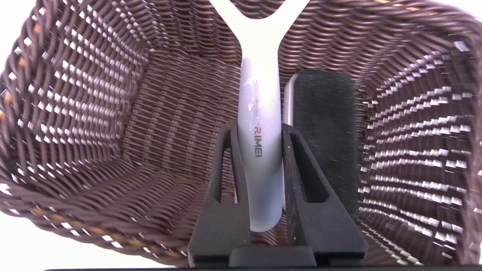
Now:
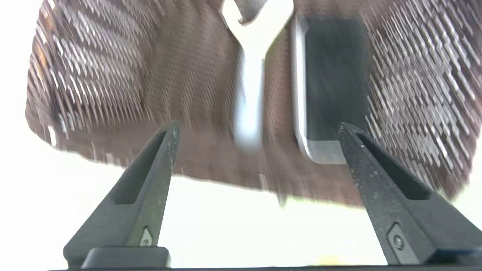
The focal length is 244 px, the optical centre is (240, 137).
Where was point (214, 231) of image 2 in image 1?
out of view
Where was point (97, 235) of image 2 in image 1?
on the gripper
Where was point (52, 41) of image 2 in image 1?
[20, 76]
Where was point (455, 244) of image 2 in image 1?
on the gripper
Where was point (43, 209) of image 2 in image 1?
out of view
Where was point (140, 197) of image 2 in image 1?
on the gripper
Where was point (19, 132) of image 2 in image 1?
out of view
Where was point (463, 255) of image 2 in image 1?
on the gripper
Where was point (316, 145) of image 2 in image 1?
hidden
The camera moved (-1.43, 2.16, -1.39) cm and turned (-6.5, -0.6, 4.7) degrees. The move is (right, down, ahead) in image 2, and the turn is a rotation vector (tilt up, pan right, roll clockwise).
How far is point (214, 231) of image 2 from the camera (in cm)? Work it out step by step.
In image 1: out of view, so can't triangulate
Estimated depth: about 25.0 cm
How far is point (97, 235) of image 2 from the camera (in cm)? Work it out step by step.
In image 1: it moves with the camera, so can't triangulate
Estimated depth: about 6.2 cm
